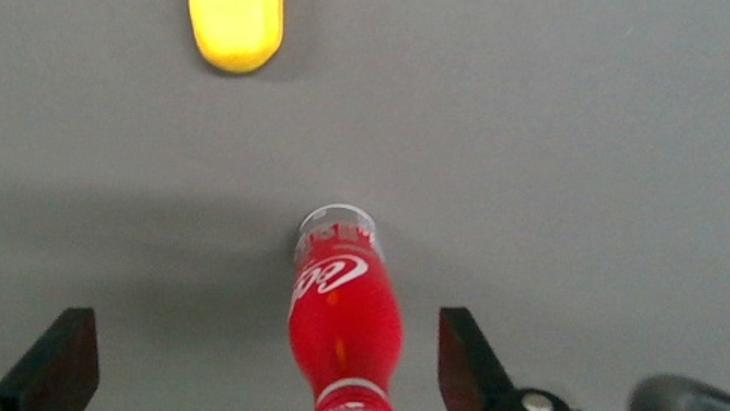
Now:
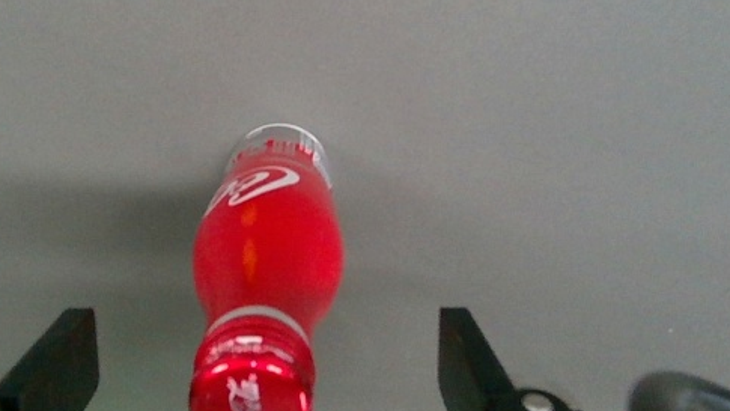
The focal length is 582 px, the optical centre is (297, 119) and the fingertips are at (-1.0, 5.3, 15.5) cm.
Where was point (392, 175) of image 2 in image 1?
[430, 245]
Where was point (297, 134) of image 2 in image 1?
[354, 216]
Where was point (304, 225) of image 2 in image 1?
[376, 309]
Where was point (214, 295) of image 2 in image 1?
[319, 369]
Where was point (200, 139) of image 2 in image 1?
[273, 215]
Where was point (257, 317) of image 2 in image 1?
[355, 387]
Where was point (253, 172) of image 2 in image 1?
[331, 261]
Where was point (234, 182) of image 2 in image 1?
[317, 269]
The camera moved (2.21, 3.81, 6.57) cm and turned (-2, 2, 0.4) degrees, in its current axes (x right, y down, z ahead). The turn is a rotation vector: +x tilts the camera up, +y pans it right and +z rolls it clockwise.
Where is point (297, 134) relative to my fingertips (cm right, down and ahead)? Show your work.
Same point in image 1: (354, 216)
Lens distortion: small
Without the rotation = (354, 216) rotated by (2, -2, -0.4) degrees = (334, 195)
Disparity in y = 195 - 134 = 61 px
Pixels from centre = 195 - 119 = 76 px
Depth = (focal length * move down - pixels from centre * move ahead) / disparity = (582 * 3.81 - 76 * 6.57) / 61 = (2217.42 - 499.32) / 61 = 1718.1 / 61 = 28.2 cm
Right of the camera = (x - centre x) * depth / focal length = (297 - 297) * 28.2 / 582 = 0.0 cm
Down from the camera = (y - centre y) * depth / focal length = (134 - 119) * 28.2 / 582 = 0.7 cm
From the fingertips = (right, down, depth) - fingertips = (0.0, 0.7, 28.2) - (-1.0, 5.3, 15.5) = (1.0, -4.6, 12.7) cm
Between the fingers? no
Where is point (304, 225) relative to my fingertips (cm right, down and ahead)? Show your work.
Same point in image 1: (376, 309)
Lens distortion: small
Without the rotation = (376, 309) rotated by (2, -2, -0.4) degrees = (356, 286)
Disparity in y = 286 - 225 = 61 px
Pixels from centre = 286 - 119 = 167 px
Depth = (focal length * move down - pixels from centre * move ahead) / disparity = (582 * 3.81 - 167 * 6.57) / 61 = (2217.42 - 1097.19) / 61 = 1120.23 / 61 = 18.4 cm
Right of the camera = (x - centre x) * depth / focal length = (304 - 297) * 18.4 / 582 = 0.2 cm
Down from the camera = (y - centre y) * depth / focal length = (225 - 119) * 18.4 / 582 = 3.4 cm
From the fingertips = (right, down, depth) - fingertips = (0.2, 3.4, 18.4) - (-1.0, 5.3, 15.5) = (1.2, -1.9, 2.9) cm
Between the fingers? no
